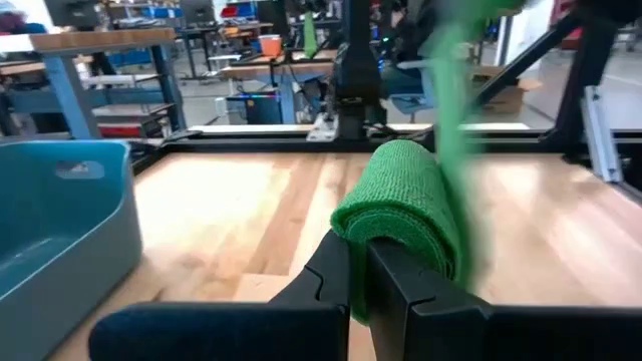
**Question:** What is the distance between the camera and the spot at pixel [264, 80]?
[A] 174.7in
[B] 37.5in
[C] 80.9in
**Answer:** [C] 80.9in

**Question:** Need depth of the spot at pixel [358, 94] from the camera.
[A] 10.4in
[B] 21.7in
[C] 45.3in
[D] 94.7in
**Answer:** [B] 21.7in

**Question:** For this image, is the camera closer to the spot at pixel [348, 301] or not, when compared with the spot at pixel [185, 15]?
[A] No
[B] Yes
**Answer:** [B] Yes

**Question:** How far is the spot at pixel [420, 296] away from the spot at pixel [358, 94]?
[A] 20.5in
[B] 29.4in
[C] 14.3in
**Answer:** [A] 20.5in

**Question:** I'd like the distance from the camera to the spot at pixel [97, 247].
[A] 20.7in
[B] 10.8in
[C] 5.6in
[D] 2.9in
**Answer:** [B] 10.8in

